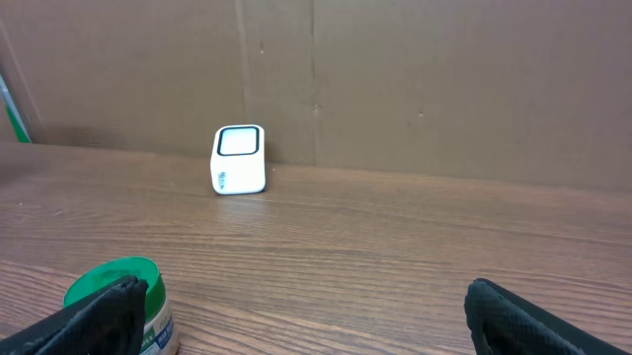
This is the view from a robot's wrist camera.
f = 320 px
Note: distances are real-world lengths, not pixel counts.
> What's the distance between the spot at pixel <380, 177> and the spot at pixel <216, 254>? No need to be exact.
It's about 33 cm.
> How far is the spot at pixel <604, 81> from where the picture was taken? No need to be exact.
Its depth is about 47 cm.
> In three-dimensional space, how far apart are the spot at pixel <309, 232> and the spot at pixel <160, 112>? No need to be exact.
Roughly 49 cm.
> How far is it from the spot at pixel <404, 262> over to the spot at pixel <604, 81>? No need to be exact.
roughly 42 cm
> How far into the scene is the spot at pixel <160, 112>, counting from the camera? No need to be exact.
Depth: 72 cm.
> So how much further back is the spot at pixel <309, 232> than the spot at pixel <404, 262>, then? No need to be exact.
Around 6 cm, I think.
